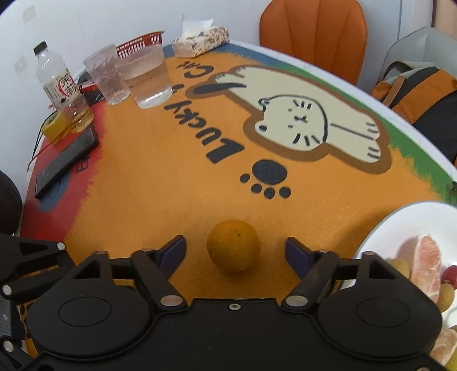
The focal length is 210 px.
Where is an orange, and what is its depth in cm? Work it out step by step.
Location: (232, 242)
Endpoints: (225, 220), (242, 270)
Size in the image = sqrt((242 - 225)^2 + (270 - 220)^2) = 53 px
True size: about 3.8 cm
Depth = focal length * true size / size in the image = 210 * 3.8 / 53 = 15.1 cm
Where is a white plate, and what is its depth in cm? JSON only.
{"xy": [394, 237], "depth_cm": 12.5}
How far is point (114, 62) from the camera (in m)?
0.321
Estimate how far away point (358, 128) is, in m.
0.238
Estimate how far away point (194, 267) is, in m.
0.170
